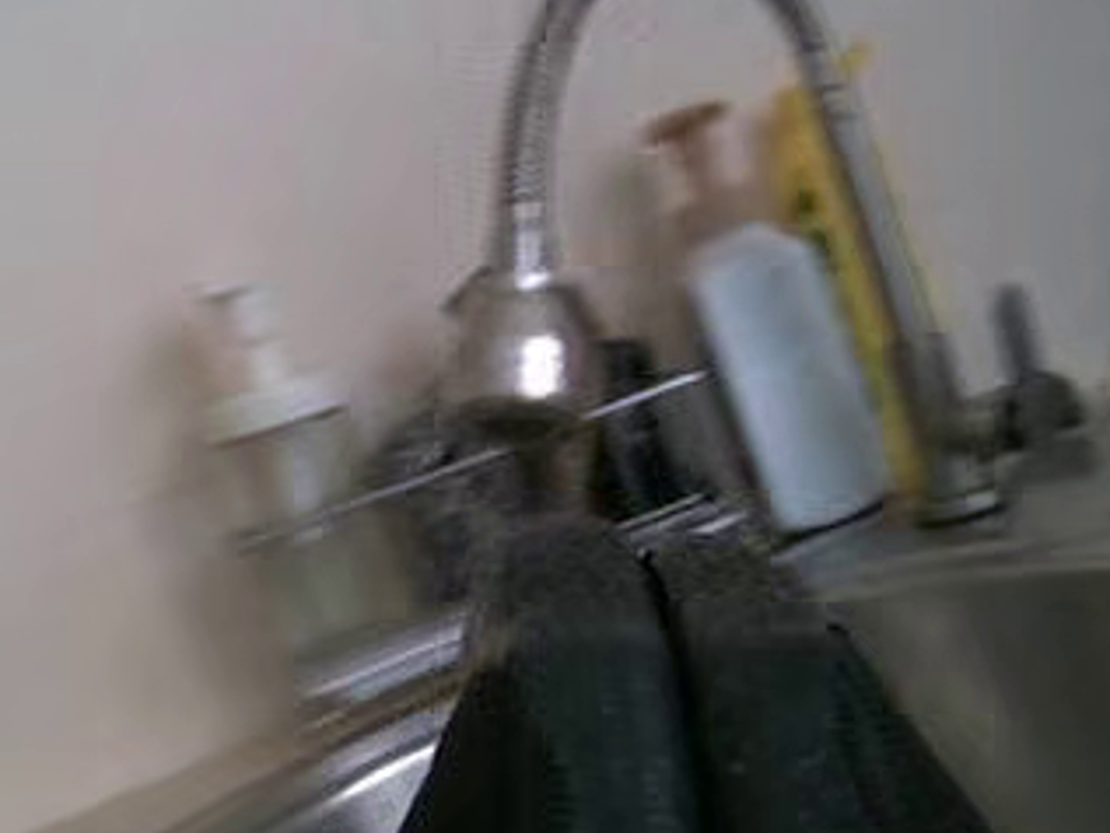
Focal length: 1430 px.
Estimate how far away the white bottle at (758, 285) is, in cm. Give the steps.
True size ~ 18.5 cm
Edge pixels: (696, 108), (839, 518)
Apparent size = sqrt((839 - 696)**2 + (518 - 108)**2) = 434 px
Depth = focal length * true size / apparent size = 1430 * 18.5 / 434 = 61.0 cm
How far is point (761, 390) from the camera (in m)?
0.601
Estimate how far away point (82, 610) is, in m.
0.586
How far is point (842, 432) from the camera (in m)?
0.606
